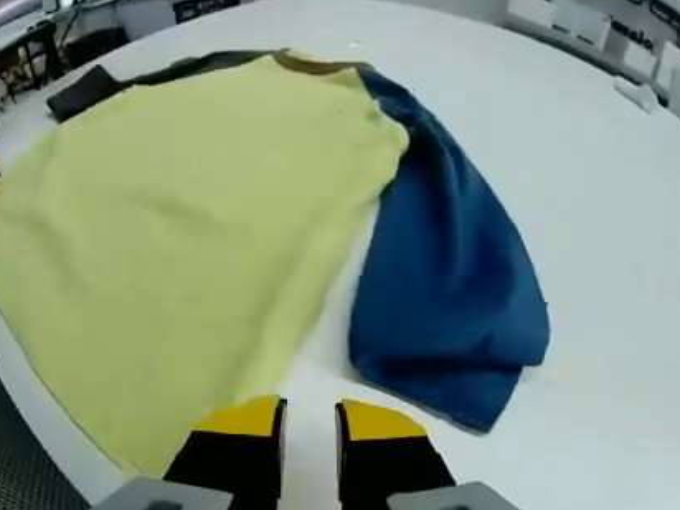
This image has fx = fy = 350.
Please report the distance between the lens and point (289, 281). around 17.9 cm
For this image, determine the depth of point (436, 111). around 33.3 cm
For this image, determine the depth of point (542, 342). around 15.2 cm
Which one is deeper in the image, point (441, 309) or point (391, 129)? point (391, 129)
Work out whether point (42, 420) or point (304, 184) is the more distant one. point (304, 184)
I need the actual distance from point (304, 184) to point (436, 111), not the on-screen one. around 18.9 cm
